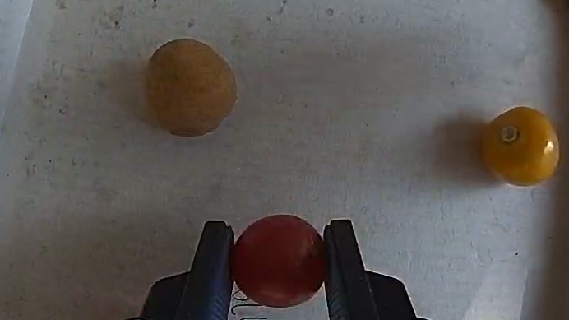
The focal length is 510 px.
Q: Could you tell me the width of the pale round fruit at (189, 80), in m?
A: I'd estimate 0.023 m.
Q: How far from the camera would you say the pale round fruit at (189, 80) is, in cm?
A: 12.5 cm, roughly.
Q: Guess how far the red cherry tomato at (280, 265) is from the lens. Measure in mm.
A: Its depth is about 110 mm.
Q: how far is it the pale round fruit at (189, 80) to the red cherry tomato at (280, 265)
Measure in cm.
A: That's roughly 5.0 cm.
